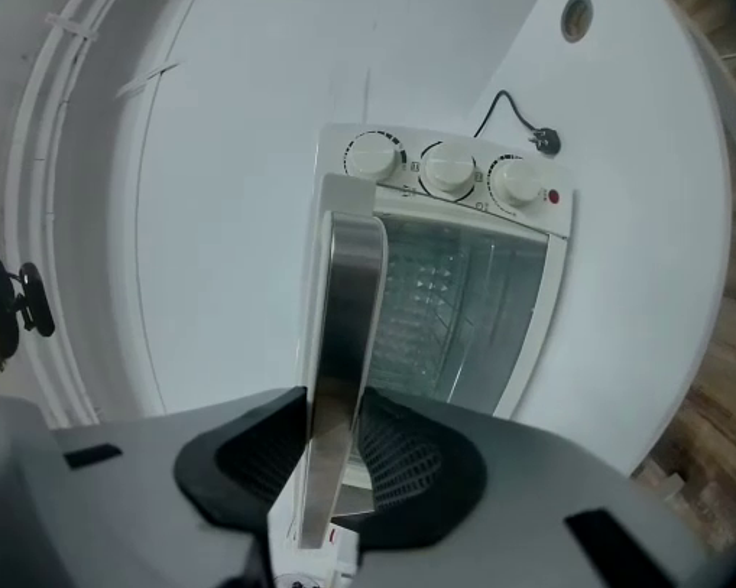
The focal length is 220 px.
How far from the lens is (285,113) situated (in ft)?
1.79

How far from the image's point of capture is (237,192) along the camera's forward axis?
2.041ft

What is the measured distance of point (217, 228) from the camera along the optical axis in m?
0.66

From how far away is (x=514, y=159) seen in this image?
15.7 centimetres

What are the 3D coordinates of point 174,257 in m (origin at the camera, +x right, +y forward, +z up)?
(-0.822, 0.706, 0.152)

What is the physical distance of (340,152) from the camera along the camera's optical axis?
167 mm

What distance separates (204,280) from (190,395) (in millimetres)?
726

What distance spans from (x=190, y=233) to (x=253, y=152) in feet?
1.36

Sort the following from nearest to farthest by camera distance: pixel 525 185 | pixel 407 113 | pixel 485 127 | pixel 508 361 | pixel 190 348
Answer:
pixel 525 185, pixel 508 361, pixel 485 127, pixel 407 113, pixel 190 348

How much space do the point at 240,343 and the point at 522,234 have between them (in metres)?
0.91

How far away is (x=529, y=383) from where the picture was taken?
0.638ft

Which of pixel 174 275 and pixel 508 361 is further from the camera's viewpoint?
pixel 174 275

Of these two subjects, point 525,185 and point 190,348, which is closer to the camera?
point 525,185

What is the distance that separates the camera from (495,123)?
351 millimetres

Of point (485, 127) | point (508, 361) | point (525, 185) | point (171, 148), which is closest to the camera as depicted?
point (525, 185)

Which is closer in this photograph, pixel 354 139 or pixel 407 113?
pixel 354 139

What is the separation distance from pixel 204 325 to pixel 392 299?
82.0cm

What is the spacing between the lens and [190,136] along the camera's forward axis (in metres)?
0.57

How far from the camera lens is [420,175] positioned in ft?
0.55

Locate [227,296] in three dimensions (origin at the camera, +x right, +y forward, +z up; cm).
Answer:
(-53.1, 72.3, -1.4)

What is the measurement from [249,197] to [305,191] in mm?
208

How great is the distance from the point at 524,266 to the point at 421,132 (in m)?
0.18

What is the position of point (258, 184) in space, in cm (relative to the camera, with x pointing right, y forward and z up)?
(-35.6, 61.2, 36.7)
